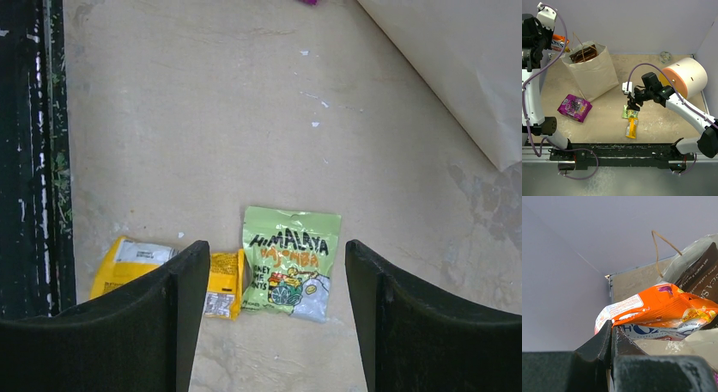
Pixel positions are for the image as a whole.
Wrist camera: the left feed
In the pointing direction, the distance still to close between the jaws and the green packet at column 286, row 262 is 7.4 centimeters.
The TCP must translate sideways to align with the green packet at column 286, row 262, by 0.8 centimeters right.
